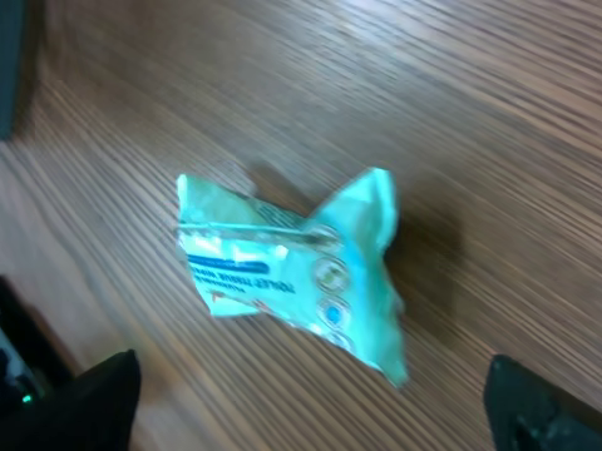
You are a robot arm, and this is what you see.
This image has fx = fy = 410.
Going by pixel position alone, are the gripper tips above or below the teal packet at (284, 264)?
In the camera image, the gripper tips are below the teal packet at (284, 264).
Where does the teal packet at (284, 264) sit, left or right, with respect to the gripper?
Looks like left.
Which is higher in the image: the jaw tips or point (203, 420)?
In the image, the jaw tips appear higher than point (203, 420).
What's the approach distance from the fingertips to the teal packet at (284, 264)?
Estimated 6.6 centimeters.
